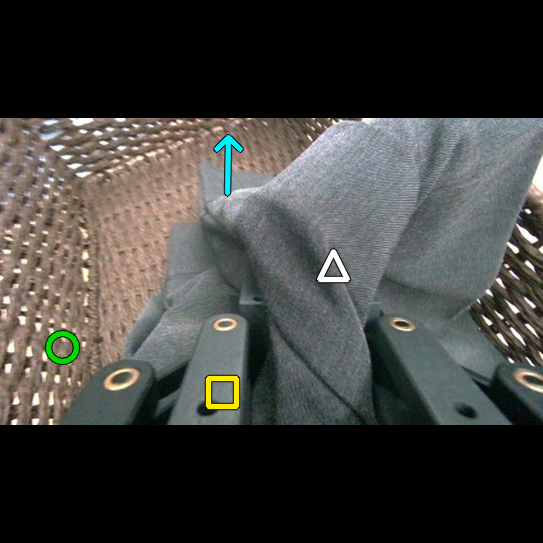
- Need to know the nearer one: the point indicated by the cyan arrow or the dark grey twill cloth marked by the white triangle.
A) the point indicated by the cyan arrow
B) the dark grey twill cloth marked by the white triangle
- B
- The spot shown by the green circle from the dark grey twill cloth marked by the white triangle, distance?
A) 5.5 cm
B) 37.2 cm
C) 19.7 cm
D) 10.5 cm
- C
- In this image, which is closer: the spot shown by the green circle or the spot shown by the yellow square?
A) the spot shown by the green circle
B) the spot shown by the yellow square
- B
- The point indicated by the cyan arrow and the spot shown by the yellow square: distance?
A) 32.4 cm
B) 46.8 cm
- A
